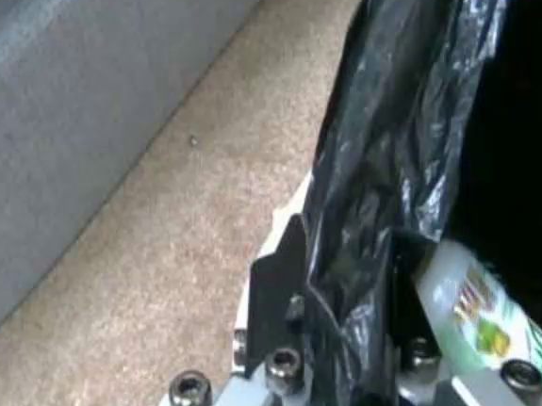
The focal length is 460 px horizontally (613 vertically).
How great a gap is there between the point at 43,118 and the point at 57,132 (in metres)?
0.02

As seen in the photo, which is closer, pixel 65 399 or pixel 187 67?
pixel 65 399

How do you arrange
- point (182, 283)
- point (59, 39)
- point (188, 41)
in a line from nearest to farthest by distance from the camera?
point (59, 39) < point (182, 283) < point (188, 41)

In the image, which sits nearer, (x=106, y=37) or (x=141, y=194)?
(x=106, y=37)

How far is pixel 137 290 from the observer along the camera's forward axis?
1.395 ft

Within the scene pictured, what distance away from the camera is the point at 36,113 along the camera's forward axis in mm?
367

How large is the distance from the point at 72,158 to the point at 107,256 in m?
0.08

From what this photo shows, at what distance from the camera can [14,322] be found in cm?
41.6

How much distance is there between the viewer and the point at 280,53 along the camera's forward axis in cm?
54.7

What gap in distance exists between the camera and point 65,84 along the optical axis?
0.38 metres

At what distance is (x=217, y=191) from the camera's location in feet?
1.54

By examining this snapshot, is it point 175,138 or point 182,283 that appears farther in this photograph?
point 175,138

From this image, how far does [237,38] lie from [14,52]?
0.915ft

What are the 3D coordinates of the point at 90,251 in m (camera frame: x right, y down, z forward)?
(-0.180, 0.036, 0.448)

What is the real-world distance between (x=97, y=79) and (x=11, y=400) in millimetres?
223

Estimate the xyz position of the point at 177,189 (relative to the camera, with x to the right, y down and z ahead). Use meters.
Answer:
(-0.097, -0.009, 0.474)

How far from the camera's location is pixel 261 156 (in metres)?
0.48

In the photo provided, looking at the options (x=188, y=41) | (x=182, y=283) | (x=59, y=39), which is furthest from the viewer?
(x=188, y=41)

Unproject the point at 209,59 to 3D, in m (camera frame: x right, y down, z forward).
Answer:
(-0.071, -0.122, 0.538)

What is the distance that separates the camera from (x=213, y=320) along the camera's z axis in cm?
40.3

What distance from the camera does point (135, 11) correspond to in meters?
0.42

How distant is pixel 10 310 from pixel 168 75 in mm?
232

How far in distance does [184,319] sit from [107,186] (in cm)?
14.0
